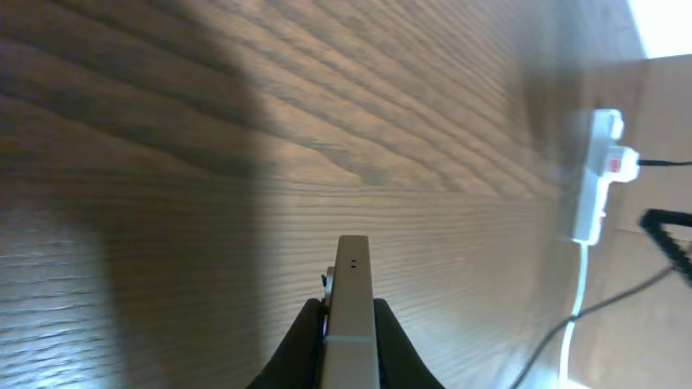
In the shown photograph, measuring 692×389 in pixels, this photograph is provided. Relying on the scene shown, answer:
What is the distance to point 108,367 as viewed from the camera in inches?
4.52

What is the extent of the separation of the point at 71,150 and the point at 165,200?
0.03 m

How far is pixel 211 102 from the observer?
0.13 metres

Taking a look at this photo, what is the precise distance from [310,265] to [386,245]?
58 mm

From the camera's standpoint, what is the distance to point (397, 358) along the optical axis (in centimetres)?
6.3

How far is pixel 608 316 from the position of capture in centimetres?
85.6

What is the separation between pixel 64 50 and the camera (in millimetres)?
96

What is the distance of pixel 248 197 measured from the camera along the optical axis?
143 millimetres

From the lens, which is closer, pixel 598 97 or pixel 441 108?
pixel 441 108

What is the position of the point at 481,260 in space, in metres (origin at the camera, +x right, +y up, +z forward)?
(0.118, -0.059, 0.313)

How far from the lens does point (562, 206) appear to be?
479 millimetres

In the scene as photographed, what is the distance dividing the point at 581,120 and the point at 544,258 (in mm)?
203

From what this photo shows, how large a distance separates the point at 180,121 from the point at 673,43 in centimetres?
102.0

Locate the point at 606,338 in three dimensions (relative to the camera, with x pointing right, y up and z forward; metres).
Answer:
(0.632, -0.355, 0.855)

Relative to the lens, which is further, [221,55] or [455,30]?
[455,30]

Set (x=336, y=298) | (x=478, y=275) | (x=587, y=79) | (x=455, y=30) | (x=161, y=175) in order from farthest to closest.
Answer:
(x=587, y=79) > (x=478, y=275) > (x=455, y=30) > (x=161, y=175) > (x=336, y=298)

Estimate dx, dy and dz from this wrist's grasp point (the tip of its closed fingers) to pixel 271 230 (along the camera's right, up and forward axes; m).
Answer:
(-0.033, 0.018, 0.058)

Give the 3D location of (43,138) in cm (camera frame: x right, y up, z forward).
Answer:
(-8.4, 1.5, 9.6)

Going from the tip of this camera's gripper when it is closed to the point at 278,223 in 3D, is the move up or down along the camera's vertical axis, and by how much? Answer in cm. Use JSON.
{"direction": "up", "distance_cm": 2.1}

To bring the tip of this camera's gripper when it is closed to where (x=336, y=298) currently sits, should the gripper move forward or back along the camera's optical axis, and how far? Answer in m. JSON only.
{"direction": "back", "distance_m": 0.022}

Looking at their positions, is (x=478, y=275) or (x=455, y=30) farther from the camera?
(x=478, y=275)

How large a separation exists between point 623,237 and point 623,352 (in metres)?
0.28

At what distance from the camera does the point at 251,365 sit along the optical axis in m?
0.15

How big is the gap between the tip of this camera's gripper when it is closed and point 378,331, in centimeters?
2.3

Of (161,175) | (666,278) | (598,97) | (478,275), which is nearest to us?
(161,175)

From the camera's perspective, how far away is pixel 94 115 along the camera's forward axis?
4.06 inches

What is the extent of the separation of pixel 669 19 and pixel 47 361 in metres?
0.97
